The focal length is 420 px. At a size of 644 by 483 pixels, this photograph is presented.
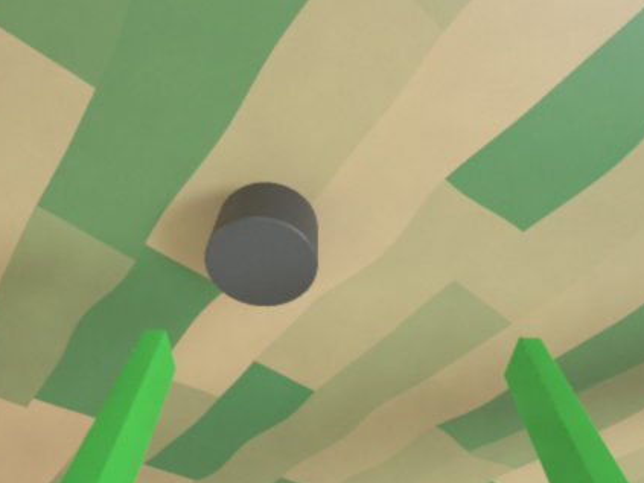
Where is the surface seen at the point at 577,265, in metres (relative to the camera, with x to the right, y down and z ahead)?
(0.118, 0.011, 0.194)

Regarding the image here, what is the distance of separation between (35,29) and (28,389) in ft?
0.66

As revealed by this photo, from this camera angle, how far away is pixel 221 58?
0.14 m

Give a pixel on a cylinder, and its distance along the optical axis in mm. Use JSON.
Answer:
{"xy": [264, 246], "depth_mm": 152}

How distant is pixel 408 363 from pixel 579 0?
0.18m

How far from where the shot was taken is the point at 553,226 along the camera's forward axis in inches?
7.16

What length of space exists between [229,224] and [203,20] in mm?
66

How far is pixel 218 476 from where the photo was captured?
0.30 metres

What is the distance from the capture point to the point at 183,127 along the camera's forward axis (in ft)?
0.51

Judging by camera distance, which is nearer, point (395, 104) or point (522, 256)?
point (395, 104)

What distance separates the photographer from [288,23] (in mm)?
137

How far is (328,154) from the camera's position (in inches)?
6.39

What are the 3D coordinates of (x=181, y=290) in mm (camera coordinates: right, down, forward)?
(-67, 23, 200)

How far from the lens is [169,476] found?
0.30 meters

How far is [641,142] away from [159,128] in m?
0.18

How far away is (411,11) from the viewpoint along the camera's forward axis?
5.33 inches
